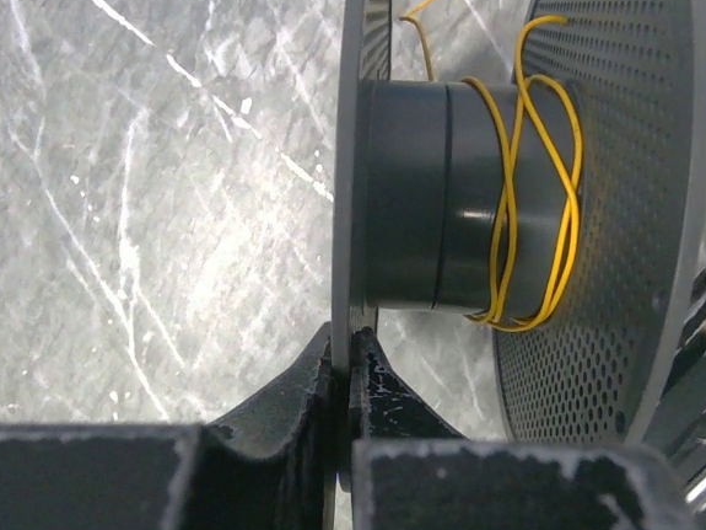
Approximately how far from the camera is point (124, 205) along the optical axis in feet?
1.133

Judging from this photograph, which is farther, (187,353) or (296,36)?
(187,353)

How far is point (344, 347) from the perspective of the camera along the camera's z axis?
0.107 m

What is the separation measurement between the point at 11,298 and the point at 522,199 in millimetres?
361

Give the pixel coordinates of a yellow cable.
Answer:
[540,205]

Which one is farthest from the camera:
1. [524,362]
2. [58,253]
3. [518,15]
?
[58,253]

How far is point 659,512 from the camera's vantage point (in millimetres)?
30

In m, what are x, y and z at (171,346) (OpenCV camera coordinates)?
(-0.115, 0.051, 0.339)

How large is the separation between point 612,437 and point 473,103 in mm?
100

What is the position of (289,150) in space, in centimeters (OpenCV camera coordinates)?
(-3.7, -6.7, 31.6)

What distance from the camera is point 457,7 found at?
11.41 inches

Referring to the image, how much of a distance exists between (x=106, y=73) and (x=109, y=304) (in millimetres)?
149

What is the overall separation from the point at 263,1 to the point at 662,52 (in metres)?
0.268

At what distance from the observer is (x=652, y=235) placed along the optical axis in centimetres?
10.5

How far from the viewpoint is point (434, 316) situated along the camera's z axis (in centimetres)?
29.7

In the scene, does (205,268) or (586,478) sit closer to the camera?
(586,478)

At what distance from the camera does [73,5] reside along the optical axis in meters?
0.352

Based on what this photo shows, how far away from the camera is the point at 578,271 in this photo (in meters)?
0.141
